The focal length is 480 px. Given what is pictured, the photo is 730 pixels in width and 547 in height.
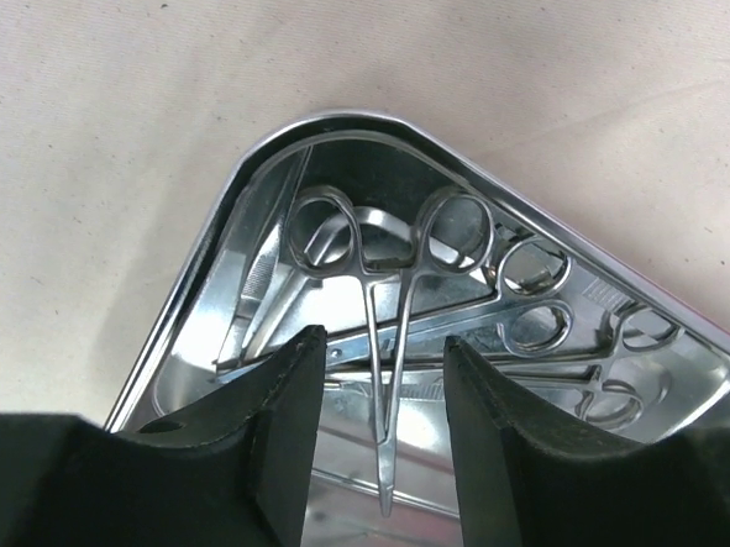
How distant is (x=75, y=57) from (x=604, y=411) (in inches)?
9.09

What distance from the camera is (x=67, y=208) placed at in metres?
0.144

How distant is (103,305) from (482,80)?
0.454 ft

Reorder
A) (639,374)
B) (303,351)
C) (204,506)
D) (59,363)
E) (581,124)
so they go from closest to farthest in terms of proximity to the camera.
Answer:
(204,506), (303,351), (581,124), (59,363), (639,374)

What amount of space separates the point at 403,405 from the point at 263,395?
11.3cm

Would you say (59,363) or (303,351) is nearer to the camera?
(303,351)

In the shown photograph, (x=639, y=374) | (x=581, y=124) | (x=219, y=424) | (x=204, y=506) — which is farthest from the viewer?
(x=639, y=374)

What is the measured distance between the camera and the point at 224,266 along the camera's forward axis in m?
0.155

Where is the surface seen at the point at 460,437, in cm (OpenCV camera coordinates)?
(2.2, 3.8, 10.8)

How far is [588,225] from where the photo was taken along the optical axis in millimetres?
162

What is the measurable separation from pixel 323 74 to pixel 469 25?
0.041 metres

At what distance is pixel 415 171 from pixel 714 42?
94 mm

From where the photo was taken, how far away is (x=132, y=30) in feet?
0.403

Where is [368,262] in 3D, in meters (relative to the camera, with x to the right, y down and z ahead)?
(0.001, -0.004, 0.161)

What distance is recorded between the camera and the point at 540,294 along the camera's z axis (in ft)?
0.571

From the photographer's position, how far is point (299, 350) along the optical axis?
0.124m

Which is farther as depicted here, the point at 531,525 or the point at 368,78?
the point at 368,78

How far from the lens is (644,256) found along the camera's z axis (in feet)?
0.558

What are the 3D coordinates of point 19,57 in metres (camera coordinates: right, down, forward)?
(-0.086, -0.054, 0.124)

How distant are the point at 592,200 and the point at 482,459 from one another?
107 millimetres

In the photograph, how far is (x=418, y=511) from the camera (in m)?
0.226

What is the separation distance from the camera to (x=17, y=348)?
0.166 meters

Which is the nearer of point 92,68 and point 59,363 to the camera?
point 92,68
